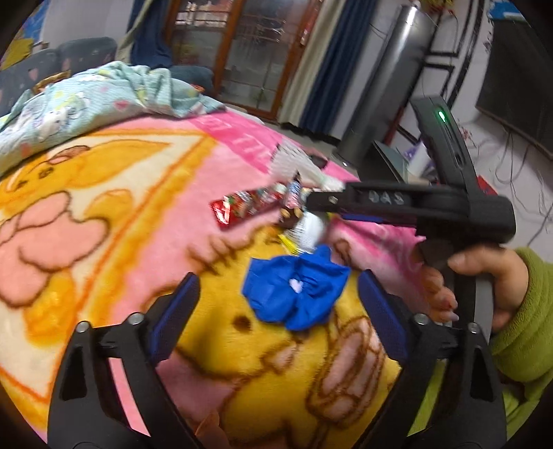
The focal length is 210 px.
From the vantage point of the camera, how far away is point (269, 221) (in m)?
0.217

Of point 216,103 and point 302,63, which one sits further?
point 302,63

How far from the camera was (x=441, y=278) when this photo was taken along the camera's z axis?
0.386 ft

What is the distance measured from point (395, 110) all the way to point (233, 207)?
204.6 cm

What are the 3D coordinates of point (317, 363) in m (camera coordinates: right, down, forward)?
(0.029, 0.101, 0.123)

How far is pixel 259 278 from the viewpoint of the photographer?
0.460 ft

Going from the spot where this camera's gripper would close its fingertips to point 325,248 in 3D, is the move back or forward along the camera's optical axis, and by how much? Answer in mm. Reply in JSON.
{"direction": "forward", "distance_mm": 42}

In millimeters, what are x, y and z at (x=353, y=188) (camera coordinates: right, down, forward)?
(52, -21, 135)

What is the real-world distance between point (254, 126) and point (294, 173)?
0.711 feet

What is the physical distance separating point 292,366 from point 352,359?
4.9 centimetres

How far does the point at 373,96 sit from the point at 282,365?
199.8 centimetres

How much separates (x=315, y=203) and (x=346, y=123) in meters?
2.221

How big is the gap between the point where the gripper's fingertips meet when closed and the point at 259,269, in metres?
0.021

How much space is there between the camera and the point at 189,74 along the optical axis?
1.459 metres

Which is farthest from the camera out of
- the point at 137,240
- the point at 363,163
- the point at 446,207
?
the point at 363,163

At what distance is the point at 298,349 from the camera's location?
0.129m

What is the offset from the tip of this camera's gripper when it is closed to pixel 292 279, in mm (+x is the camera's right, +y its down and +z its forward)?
(12, 7, 16)

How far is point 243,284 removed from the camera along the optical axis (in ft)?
0.477

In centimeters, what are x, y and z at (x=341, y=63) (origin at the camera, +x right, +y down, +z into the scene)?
(61.1, -146.2, 152.9)

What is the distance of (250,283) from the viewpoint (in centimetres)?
14.2

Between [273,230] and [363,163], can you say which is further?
[363,163]

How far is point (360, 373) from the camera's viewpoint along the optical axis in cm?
12.1

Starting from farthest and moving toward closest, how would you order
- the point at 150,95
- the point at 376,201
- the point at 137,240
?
the point at 150,95, the point at 137,240, the point at 376,201

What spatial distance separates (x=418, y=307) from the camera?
18.3 cm

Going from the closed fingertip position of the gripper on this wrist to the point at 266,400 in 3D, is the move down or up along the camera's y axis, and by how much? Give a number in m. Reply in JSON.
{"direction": "down", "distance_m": 0.077}

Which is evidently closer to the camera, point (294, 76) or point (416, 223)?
point (416, 223)

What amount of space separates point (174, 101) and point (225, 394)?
18.32 inches
